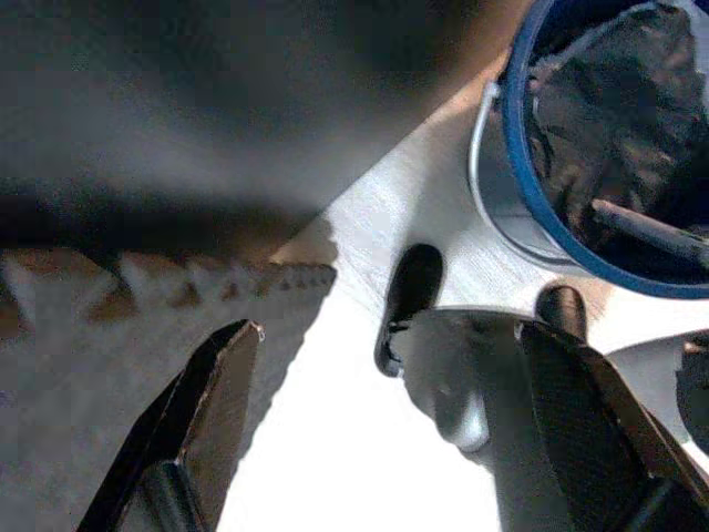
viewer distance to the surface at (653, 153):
48.1 centimetres
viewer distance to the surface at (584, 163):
47.9 centimetres
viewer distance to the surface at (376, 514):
67.2 centimetres
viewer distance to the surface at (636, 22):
43.4 centimetres
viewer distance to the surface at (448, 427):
26.3 centimetres
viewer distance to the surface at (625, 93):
46.1 centimetres
